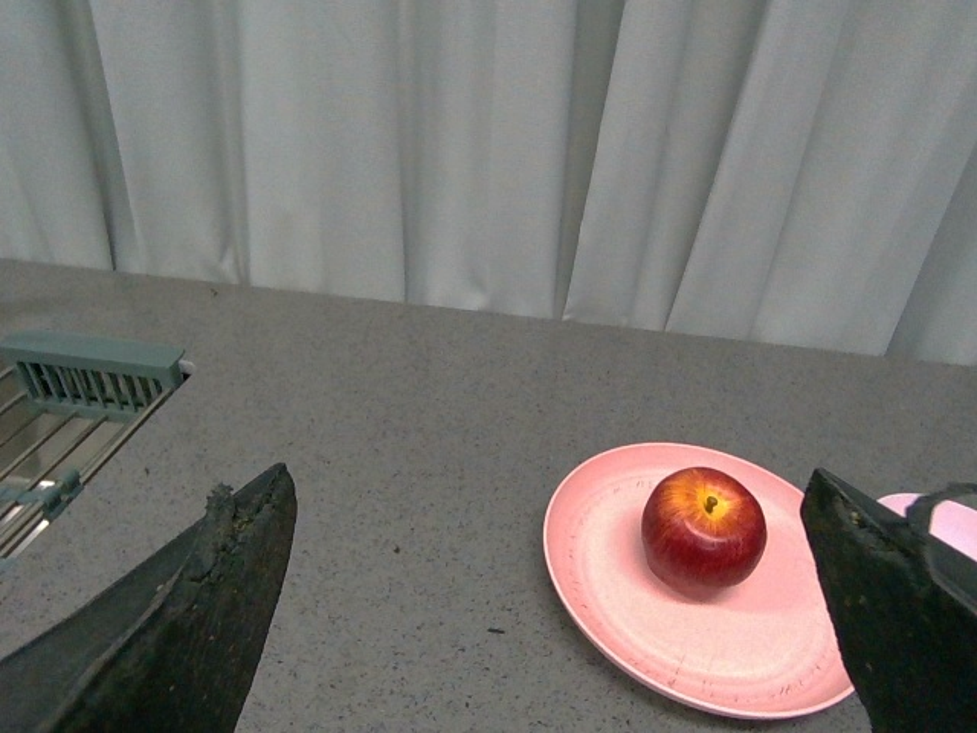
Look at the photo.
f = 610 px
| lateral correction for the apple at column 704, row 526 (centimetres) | right: 12.8 |
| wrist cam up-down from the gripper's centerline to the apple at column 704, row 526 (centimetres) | down: 21.0 |
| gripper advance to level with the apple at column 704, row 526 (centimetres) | 20.9 |
